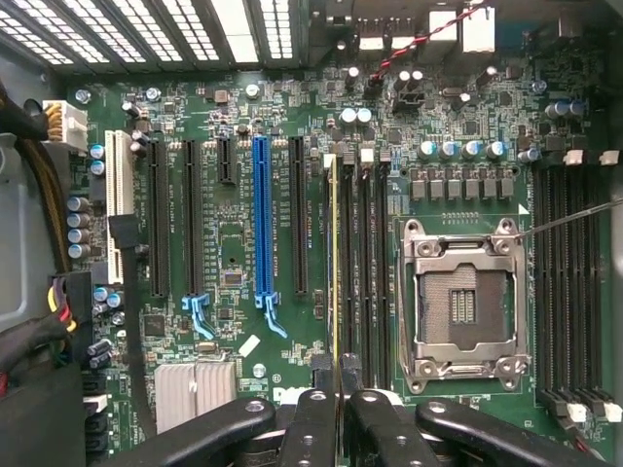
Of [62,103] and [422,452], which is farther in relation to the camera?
[62,103]

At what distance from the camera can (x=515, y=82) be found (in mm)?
228

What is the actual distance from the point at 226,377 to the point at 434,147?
0.181 metres

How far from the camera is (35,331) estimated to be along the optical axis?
165 millimetres

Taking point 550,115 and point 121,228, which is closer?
point 121,228

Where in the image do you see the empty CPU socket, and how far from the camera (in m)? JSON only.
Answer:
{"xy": [465, 301], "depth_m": 0.226}

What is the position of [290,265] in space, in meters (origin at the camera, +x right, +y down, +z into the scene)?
(-0.012, 0.016, 0.227)

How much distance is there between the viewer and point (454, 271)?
0.224 meters

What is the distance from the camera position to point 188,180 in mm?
218

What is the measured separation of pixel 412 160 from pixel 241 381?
16.6cm

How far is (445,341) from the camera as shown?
0.737 feet

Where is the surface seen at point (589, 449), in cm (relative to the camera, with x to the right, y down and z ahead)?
(14.7, 11.2, 20.0)

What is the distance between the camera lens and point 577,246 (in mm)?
225

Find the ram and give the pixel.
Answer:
(336,252)

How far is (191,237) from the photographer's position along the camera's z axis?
221 millimetres

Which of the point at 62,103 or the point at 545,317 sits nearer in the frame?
the point at 62,103

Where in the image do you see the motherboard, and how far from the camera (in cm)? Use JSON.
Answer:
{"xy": [234, 126], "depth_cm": 22.7}

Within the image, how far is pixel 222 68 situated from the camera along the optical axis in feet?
0.738

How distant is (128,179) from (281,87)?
0.342 feet

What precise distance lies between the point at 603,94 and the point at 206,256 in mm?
256
